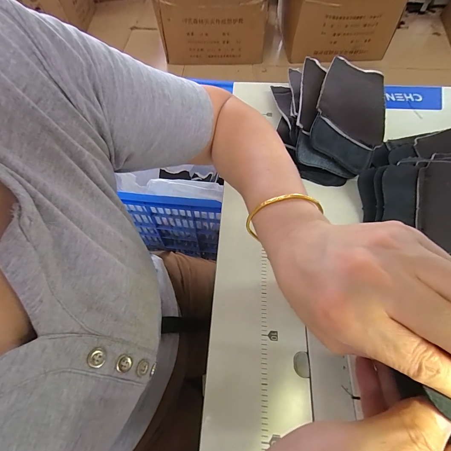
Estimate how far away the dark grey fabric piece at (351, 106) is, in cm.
43.0
